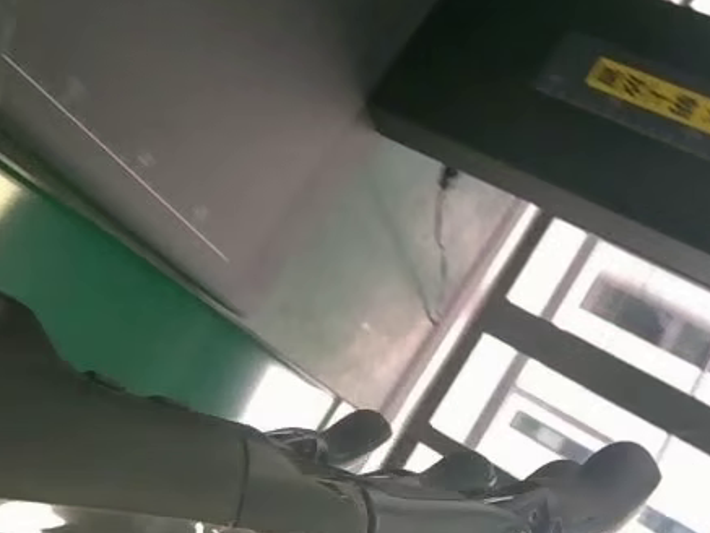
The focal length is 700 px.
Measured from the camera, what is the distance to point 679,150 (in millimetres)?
354

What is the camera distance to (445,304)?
2.430 feet

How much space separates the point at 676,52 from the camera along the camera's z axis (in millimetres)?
377

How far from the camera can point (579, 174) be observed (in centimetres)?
36.8

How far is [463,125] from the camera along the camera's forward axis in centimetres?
40.1

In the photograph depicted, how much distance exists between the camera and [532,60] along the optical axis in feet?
1.325

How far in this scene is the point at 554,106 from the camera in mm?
387
